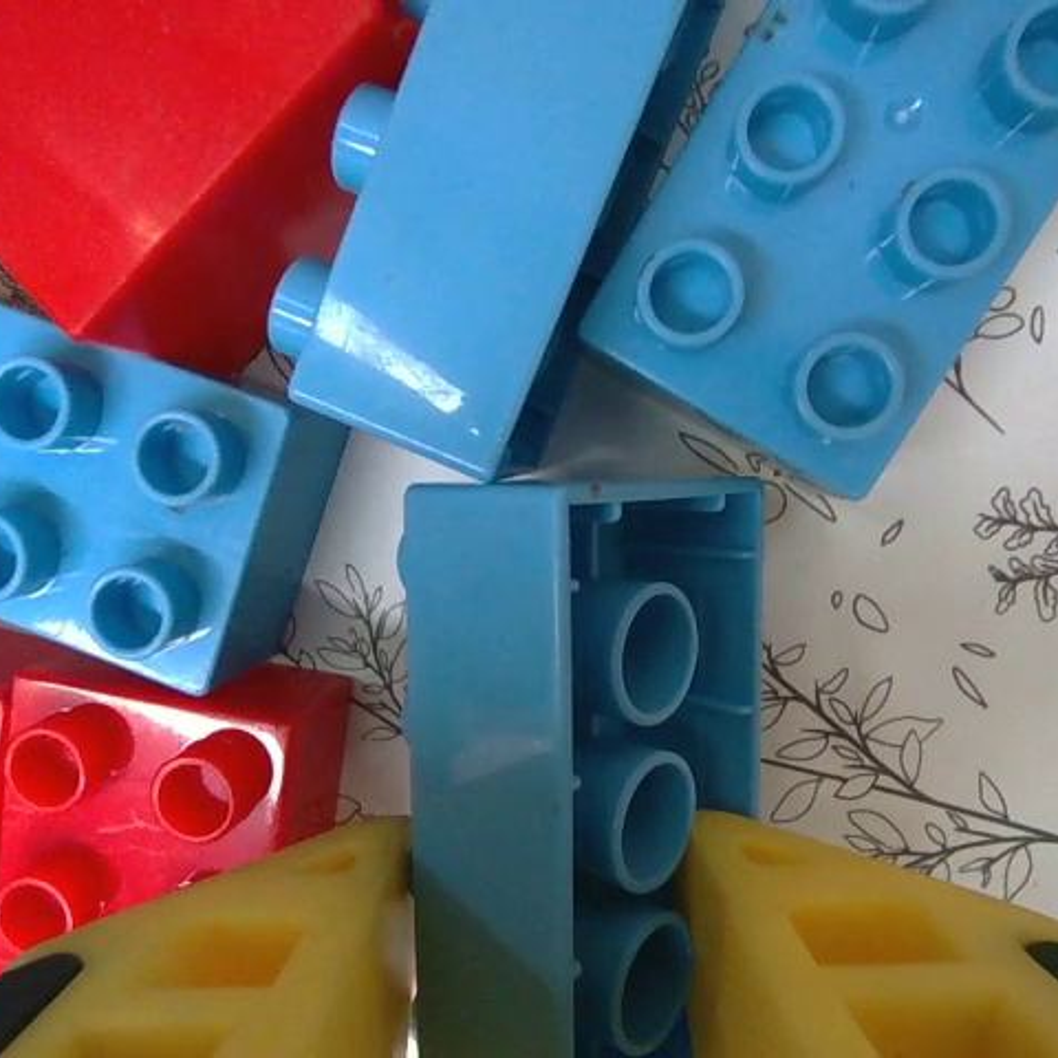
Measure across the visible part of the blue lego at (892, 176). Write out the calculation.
Real size ≈ 3.0 cm
Edge pixels: (730, 71), (1019, 258)
Size in the image = √((1019 - 730)² + (258 - 71)²) = 344 px
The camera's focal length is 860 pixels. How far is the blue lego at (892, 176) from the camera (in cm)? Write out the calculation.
Depth = focal length · real size / size in the image = 860 · 3.0 / 344 = 7.5 cm
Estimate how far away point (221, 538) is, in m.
0.086
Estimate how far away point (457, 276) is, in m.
0.069
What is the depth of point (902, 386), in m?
0.073
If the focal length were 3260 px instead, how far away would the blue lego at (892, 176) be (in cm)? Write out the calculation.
Depth = focal length · real size / size in the image = 3260 · 3.0 / 344 = 28.4 cm
